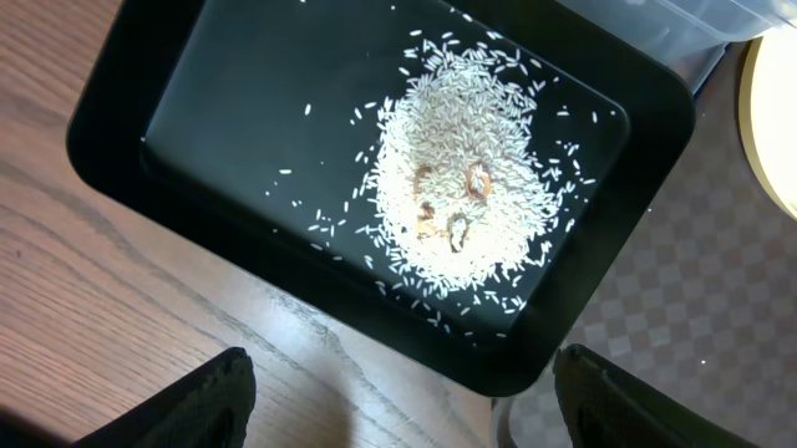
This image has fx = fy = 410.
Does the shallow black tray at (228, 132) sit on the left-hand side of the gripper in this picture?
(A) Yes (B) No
A
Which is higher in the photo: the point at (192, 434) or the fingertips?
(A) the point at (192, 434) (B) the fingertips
B
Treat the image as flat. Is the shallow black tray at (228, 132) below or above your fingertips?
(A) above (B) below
A
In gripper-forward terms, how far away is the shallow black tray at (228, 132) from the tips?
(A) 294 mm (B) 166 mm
B
